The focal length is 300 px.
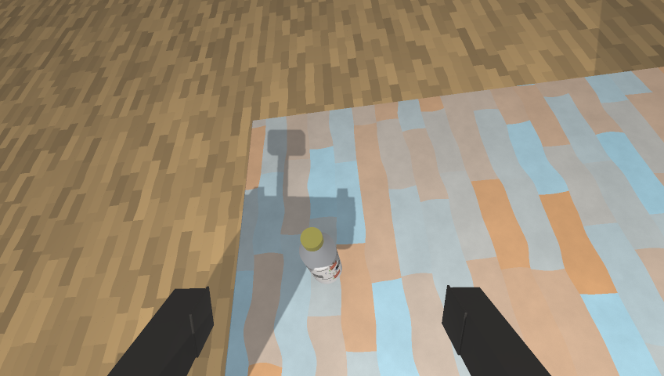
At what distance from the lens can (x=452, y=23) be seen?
1789 millimetres

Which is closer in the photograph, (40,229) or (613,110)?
(613,110)

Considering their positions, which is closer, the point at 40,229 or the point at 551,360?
the point at 551,360

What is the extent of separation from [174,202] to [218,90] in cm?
73.4

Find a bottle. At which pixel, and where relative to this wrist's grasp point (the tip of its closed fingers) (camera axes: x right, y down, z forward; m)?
[320,255], offset (-0.014, 0.040, 0.277)

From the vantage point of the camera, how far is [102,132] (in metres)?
1.686

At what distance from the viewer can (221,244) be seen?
1.247 metres

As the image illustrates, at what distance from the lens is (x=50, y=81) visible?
2011mm

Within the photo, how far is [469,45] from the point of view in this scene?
5.477ft

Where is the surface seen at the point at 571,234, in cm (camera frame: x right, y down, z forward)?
(40.6, 7.9, 50.6)

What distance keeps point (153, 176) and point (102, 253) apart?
40.0cm

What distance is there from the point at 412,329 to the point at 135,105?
196.9 centimetres

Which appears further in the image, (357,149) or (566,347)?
(357,149)

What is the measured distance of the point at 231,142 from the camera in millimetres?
1526

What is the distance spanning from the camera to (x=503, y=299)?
0.469 meters

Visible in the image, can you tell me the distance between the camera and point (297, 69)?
1752 mm

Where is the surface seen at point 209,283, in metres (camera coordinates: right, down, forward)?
(-0.478, 0.374, 1.168)

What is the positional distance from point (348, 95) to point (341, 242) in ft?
3.945
